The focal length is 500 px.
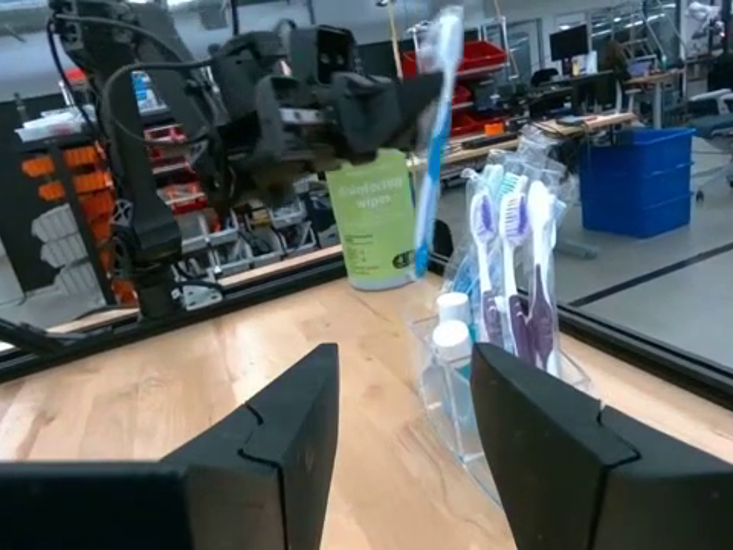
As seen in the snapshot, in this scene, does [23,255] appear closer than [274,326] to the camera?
No

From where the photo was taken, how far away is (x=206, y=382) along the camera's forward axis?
51.0 centimetres

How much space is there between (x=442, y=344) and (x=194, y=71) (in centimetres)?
37.3

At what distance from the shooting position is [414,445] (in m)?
0.361

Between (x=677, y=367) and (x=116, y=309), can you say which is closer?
(x=677, y=367)

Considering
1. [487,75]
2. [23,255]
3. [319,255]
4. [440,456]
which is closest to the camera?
[440,456]

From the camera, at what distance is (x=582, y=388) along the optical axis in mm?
380

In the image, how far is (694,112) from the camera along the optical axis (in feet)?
12.399

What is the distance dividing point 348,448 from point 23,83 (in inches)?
217.09

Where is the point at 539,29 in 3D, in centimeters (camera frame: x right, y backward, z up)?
(180.7, -518.5, 255.9)

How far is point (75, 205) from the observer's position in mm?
2354

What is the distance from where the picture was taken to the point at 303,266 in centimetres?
76.5

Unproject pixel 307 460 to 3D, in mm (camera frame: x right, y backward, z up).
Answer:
(-9, -71, -27)

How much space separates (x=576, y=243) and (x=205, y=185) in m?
2.997

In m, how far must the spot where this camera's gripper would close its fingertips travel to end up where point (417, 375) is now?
0.348

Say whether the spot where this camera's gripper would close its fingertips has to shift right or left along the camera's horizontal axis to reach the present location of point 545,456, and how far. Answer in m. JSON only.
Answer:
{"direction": "right", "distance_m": 0.018}

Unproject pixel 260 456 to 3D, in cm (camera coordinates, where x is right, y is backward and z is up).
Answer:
(-1.3, -5.9, -2.2)

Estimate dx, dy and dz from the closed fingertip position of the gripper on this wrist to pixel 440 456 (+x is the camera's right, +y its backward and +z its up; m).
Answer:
(0.043, -0.237, -0.108)

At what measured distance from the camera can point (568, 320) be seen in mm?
463

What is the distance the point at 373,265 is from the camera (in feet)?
2.144

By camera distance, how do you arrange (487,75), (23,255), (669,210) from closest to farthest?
(669,210) < (23,255) < (487,75)

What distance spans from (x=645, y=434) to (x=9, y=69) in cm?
579.0

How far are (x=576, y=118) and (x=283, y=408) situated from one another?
3.239m

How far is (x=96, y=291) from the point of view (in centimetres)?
255.5

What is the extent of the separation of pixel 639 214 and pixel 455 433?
319.2 centimetres

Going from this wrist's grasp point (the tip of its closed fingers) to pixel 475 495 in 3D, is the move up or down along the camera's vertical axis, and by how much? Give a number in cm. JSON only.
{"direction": "down", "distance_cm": 11.9}

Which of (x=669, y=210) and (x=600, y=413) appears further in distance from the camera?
(x=669, y=210)
